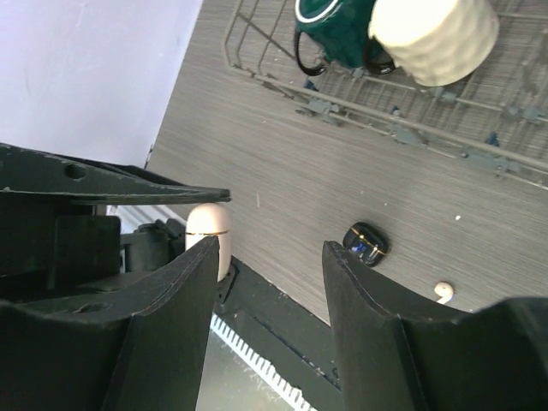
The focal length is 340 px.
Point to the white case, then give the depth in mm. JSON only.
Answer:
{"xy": [208, 219], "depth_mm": 174}

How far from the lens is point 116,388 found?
0.199 ft

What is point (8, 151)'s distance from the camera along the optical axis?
14.2 cm

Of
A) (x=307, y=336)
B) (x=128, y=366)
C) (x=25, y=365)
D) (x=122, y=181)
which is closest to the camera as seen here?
(x=25, y=365)

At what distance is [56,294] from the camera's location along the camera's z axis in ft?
0.532

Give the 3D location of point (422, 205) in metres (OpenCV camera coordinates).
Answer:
(0.168, 0.001, 0.381)

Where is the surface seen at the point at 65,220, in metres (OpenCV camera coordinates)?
(-0.116, 0.008, 0.184)

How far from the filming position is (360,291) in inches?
3.32

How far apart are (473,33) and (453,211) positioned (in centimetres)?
17.4

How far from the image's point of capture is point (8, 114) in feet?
1.851

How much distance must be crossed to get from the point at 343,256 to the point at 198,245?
0.055 meters

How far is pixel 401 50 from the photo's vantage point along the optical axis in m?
0.300

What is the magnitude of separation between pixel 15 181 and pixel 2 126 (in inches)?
22.17

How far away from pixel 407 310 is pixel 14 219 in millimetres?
176

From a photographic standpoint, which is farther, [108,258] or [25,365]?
[108,258]

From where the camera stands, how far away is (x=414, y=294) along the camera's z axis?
0.274 feet

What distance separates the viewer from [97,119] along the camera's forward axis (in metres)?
0.671

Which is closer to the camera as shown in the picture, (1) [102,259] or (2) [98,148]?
(1) [102,259]
